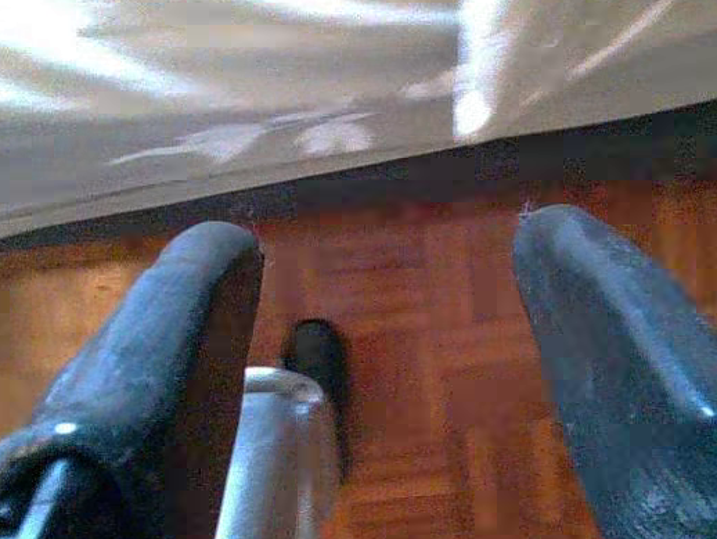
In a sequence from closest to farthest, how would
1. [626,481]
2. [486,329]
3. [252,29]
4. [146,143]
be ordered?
1. [626,481]
2. [252,29]
3. [146,143]
4. [486,329]

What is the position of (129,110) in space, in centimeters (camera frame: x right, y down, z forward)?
(-12.3, -8.5, 30.2)

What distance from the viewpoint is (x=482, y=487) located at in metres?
0.672

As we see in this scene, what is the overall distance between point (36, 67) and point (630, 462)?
30.5cm

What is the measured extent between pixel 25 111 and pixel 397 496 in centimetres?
57.6

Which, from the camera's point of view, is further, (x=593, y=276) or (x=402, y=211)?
(x=402, y=211)

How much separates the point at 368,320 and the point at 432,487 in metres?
0.224

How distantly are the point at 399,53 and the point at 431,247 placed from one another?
15.77 inches

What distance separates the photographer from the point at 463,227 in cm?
65.8

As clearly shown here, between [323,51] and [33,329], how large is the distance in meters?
0.602

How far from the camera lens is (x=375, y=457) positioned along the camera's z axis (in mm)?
681

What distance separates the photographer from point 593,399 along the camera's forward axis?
7.0 centimetres

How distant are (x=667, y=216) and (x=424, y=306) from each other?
0.316 metres

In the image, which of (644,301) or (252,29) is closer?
(644,301)

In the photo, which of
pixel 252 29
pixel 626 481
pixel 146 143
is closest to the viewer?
pixel 626 481

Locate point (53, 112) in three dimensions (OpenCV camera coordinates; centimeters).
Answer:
(-16.1, -8.2, 29.9)

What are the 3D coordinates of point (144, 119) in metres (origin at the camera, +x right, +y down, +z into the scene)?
(-0.119, -0.083, 0.313)

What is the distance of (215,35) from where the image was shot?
0.872 feet

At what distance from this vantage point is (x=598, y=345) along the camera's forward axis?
6.8 centimetres

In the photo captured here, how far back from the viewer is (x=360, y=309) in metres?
0.671

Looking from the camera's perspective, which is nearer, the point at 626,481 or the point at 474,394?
the point at 626,481

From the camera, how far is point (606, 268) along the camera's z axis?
0.070m

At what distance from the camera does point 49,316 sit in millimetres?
698
